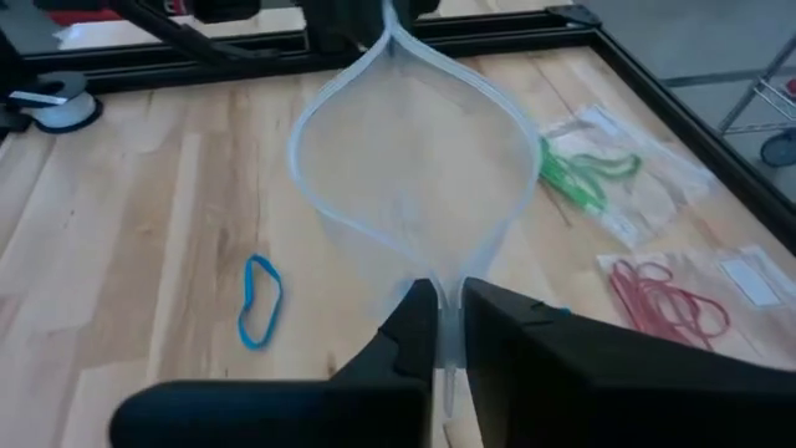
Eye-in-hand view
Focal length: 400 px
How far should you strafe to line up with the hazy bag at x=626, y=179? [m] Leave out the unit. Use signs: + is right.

+0.218

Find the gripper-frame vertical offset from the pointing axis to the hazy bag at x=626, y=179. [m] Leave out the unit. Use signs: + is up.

-0.042

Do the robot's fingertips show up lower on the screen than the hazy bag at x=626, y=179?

yes

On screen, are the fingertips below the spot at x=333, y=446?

no

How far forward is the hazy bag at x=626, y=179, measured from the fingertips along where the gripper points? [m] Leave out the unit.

0.301

